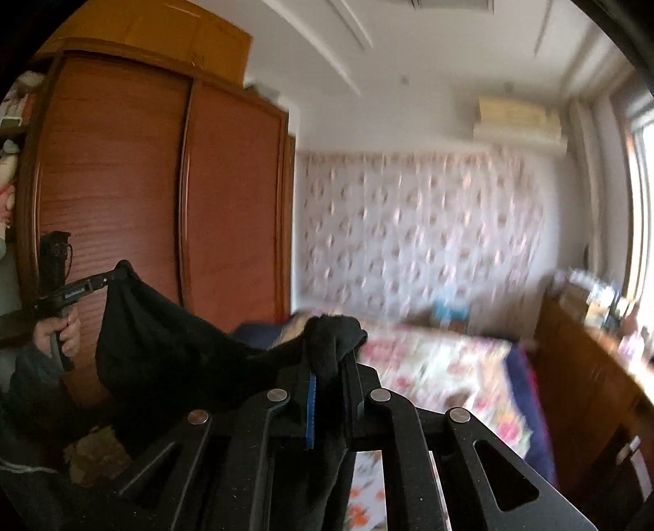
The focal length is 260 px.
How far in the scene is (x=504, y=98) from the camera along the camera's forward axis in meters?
1.577

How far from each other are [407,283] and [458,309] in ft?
1.713

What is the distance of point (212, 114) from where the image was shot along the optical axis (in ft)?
3.327

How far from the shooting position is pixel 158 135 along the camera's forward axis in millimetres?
800

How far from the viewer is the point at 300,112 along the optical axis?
7.814ft

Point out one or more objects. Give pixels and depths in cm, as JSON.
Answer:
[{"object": "brown wooden wardrobe", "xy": [120, 183], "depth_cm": 69.6}, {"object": "flower-print bed cover", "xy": [433, 367], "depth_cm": 115.3}]

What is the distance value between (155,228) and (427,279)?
2.018m

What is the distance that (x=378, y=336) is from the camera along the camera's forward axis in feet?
4.988

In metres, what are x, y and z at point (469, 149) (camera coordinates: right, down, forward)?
(1.209, -1.011, 1.816)

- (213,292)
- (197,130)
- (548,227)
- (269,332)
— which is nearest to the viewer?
(269,332)

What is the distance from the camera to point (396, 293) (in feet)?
7.374

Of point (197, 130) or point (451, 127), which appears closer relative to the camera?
point (197, 130)

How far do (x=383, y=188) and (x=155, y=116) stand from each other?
72.41 inches

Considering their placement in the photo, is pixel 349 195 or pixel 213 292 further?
pixel 349 195

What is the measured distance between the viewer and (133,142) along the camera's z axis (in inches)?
27.77

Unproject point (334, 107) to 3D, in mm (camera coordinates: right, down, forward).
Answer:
(71, -1583, 2243)

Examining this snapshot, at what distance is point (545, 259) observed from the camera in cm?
167.5

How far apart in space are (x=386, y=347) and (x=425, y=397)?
0.476 m
